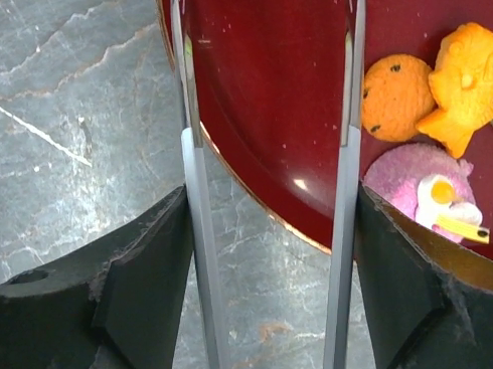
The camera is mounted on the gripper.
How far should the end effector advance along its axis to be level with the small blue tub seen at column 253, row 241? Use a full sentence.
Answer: I don't see any small blue tub in this image.
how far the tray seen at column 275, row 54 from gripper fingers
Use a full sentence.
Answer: The distance separating the tray seen at column 275, row 54 from the fingertips is 89 millimetres.
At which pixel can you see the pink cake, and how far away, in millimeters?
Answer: column 422, row 190, 198 millimetres
